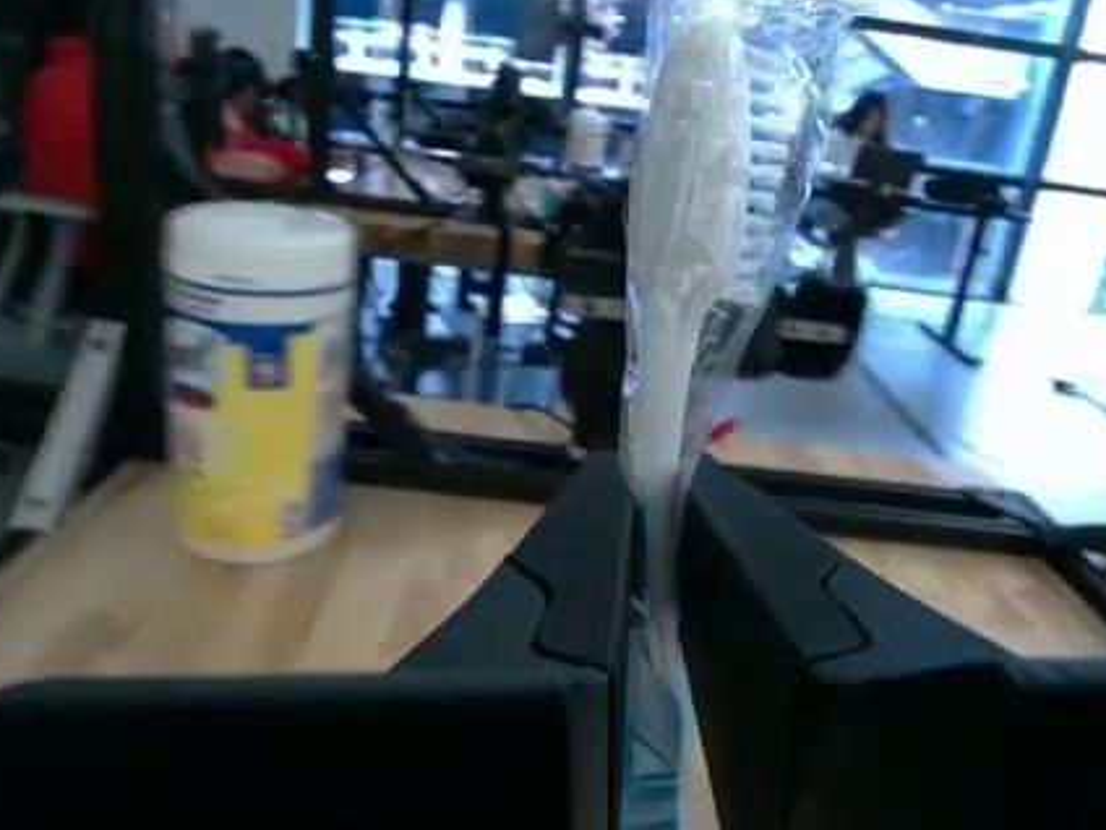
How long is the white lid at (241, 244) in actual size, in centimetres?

10.7 cm

